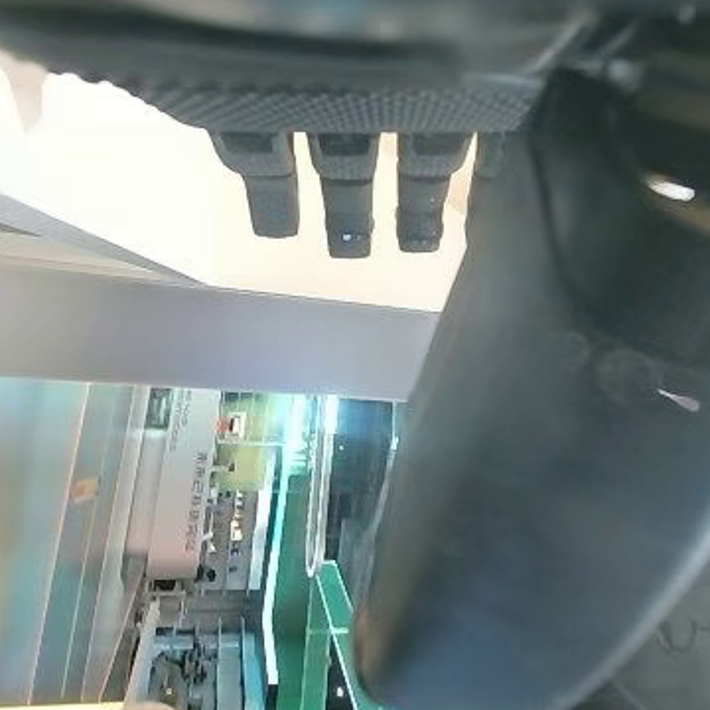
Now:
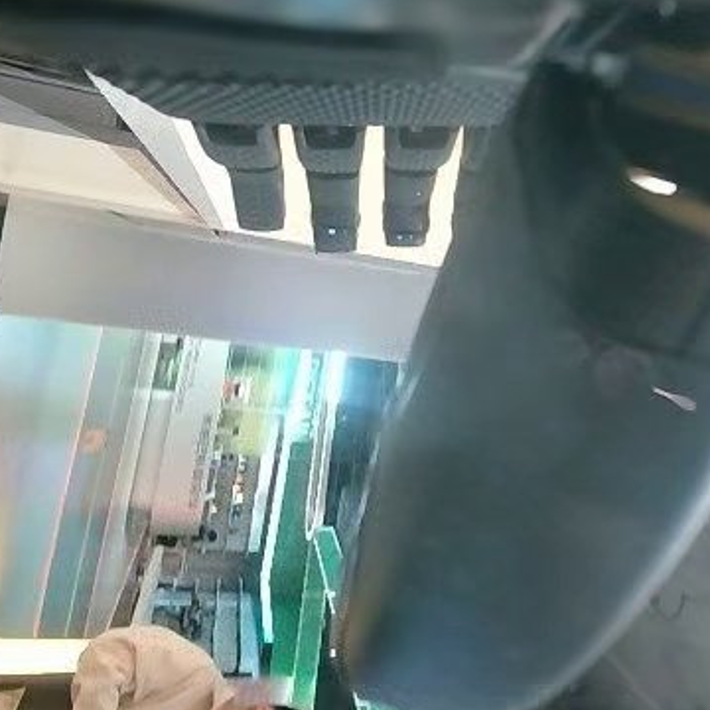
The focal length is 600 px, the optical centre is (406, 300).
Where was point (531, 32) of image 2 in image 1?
on the gripper
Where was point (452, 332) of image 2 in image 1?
on the gripper
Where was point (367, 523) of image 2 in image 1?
on the gripper
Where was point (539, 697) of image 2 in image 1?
on the gripper
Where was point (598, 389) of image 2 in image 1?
on the gripper
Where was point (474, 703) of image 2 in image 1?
on the gripper
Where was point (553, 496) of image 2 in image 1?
on the gripper
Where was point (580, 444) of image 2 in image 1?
on the gripper
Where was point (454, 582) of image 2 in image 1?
on the gripper
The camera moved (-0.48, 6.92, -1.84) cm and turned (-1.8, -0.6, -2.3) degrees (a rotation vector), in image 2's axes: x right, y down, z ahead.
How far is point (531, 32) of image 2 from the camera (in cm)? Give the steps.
In image 1: it moves with the camera, so can't triangulate
Depth by eye ≈ 5.5 cm
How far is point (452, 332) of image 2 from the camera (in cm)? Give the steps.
In image 1: it moves with the camera, so can't triangulate
Depth by eye ≈ 6.4 cm
